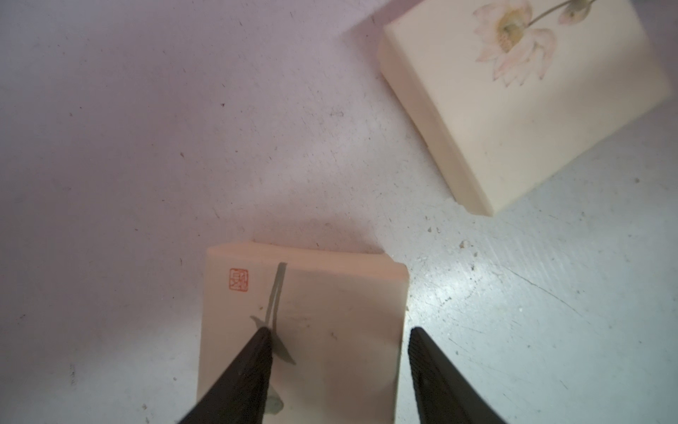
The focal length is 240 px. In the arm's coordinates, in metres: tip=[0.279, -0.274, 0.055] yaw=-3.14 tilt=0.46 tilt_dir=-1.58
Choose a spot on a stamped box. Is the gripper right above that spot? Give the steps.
Stamped box: pixel (330, 290)
Spot straight below the gripper: (340, 338)
Error right in the image ≈ -0.004 m
Error up in the image ≈ 0.018 m
Image right, in the arm's axes = (cos(yaw), sin(yaw)) = (cos(-3.14), sin(-3.14)) = (-1.000, -0.002)
Image up, in the arm's axes = (-sin(yaw), cos(yaw)) = (0.002, -1.000)
Move = error right * image right + error up * image up = -0.004 * (-1.000, -0.002) + 0.018 * (0.002, -1.000) = (0.004, -0.018) m
Goal = tip + move = (0.279, -0.274) + (0.004, -0.018) = (0.283, -0.292) m
Distance to move = sqrt(0.004^2 + (-0.018)^2) = 0.018 m
Lined up (within 0.02 m)? 0.018 < 0.02, so yes
